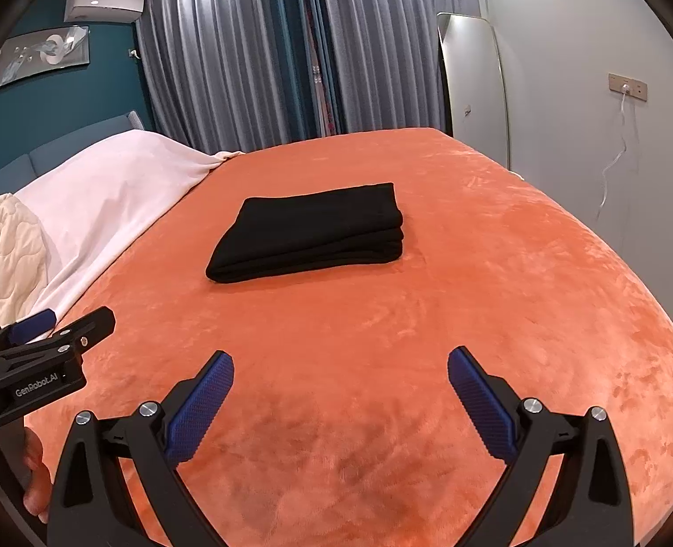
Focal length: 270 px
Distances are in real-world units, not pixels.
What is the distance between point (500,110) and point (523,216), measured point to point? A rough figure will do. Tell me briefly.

About 1884 mm.

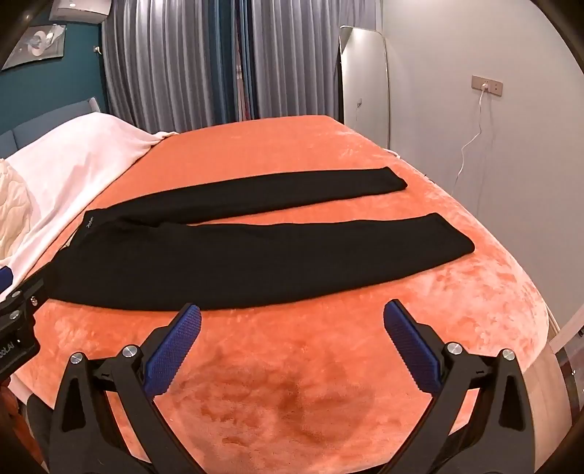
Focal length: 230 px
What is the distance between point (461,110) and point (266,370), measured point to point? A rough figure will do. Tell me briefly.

About 1563 mm.

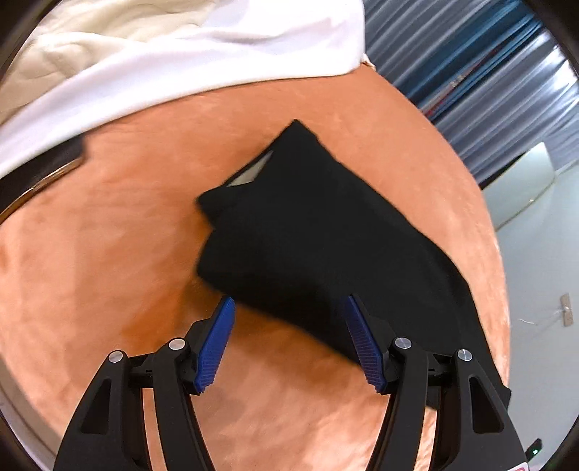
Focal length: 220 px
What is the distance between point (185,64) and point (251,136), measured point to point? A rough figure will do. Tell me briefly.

About 132 mm.

